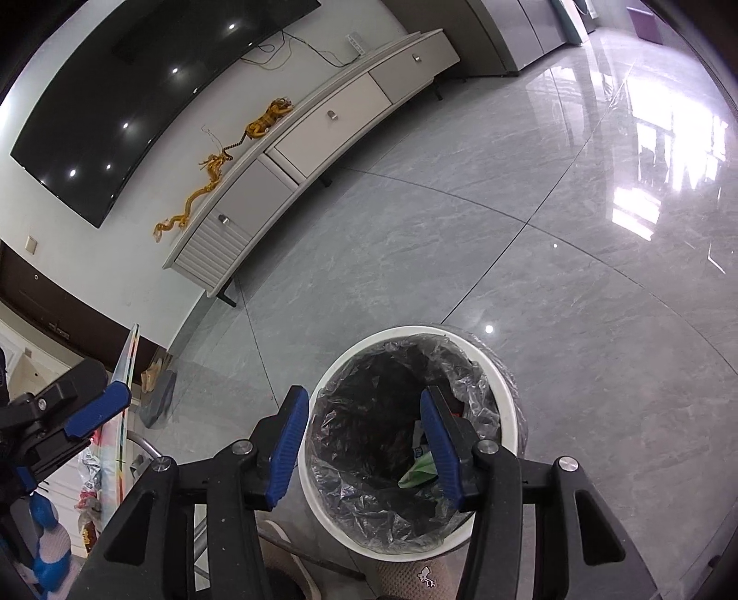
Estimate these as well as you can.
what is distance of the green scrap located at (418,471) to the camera It's 33.7 cm away.
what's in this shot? A fisheye view of a room with a glossy grey tiled floor, showing black gripper fingers with blue pads over a lined bin, and a low cabinet under a wall-mounted TV.
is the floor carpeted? No, it's glossy grey tile.
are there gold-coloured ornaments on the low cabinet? Yes, there are gold-coloured animal figures on it.
